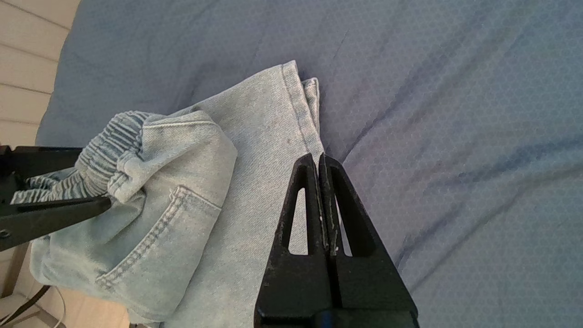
What is the depth value of the surface at (9, 109)? Answer in metres.
=> 0.993
Let me know the depth of the surface at (564, 143). Answer in metres.
=> 0.234
What's the range from the camera to the surface at (559, 190)? Answer in metres.
=> 0.236
Let me know whether the surface at (215, 186) is farther from the camera than 0.2 m.
=> yes
What's the depth to the surface at (367, 47)? Answer in metres.
=> 0.287
